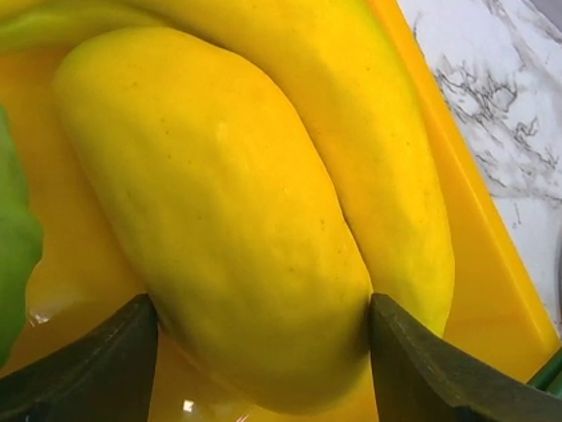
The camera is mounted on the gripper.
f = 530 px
Operator: Tell me how wide the plump yellow oval toy fruit at (210,181) is. (Unit: inches) No need to be exact.
Robot: 2
Operator: What's the end-to-end length of the plump yellow oval toy fruit at (210,181)? (Unit: inches) No need to be exact.
Robot: 4
Operator: I'd like the distance from the camera to the plump yellow oval toy fruit at (210,181). (Unit: inches) No need to be exact.
Robot: 4
